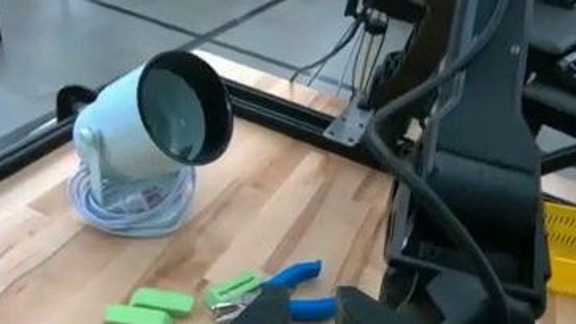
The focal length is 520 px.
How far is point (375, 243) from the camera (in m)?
0.615
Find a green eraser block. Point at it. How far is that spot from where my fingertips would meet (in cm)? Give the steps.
Where the fingertips would meet: pixel (314, 306), depth ~ 11.0 cm
Green eraser block: pixel (157, 299), depth ~ 48.2 cm
Forward = object depth - fingertip depth = 48.2 - 11.0 = 37.2 cm
Right of the fingertips ~ -11.2 cm
Down from the fingertips ~ 5.9 cm
Total distance = sqrt(forward**2 + right**2 + down**2) = sqrt(37.2**2 + (-11.2)**2 + 5.9**2) = 39.3 cm
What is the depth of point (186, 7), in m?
3.637
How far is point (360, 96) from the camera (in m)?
0.869
